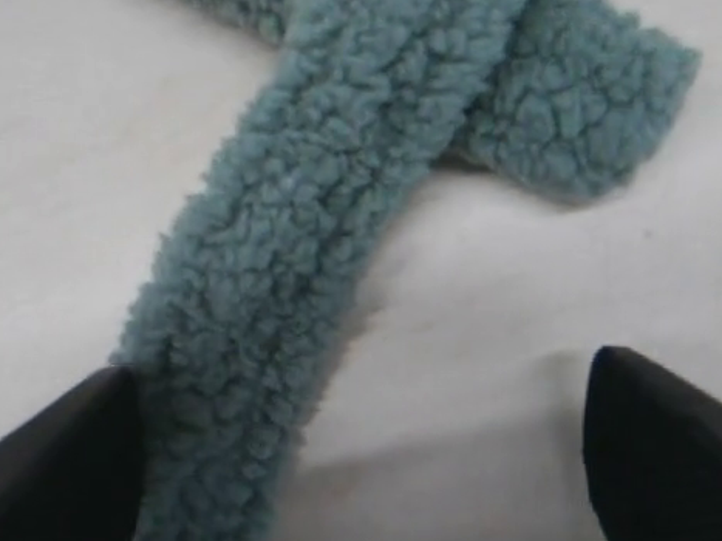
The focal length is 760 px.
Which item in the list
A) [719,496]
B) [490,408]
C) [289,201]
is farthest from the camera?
[490,408]

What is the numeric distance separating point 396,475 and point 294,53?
0.08m

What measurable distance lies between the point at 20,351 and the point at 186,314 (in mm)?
47

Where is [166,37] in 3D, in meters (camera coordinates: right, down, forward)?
(-0.039, -0.047, 0.151)

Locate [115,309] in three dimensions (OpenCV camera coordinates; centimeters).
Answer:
(-4.8, 0.8, 14.7)

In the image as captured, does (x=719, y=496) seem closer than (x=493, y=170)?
Yes

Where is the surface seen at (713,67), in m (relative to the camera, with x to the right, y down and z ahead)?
(0.064, -0.037, 0.140)

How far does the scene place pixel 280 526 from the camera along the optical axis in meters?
0.14

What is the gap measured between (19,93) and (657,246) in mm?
128

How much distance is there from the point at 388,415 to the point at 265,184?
0.05m

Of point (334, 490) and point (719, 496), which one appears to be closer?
point (719, 496)

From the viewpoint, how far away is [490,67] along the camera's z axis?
4.56 inches

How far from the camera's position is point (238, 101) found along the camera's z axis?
0.15 metres

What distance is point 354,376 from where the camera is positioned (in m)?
0.14

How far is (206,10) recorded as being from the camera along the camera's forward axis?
0.490 feet

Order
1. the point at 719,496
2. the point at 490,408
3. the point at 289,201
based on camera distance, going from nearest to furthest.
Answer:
1. the point at 719,496
2. the point at 289,201
3. the point at 490,408

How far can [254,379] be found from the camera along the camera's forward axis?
130 millimetres

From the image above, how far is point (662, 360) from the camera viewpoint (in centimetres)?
13.7

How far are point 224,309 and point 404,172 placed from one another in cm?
3.6

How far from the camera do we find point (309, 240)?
0.12 meters

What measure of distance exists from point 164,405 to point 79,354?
0.103 feet

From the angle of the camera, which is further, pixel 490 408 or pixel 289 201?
pixel 490 408

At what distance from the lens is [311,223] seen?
0.392 feet
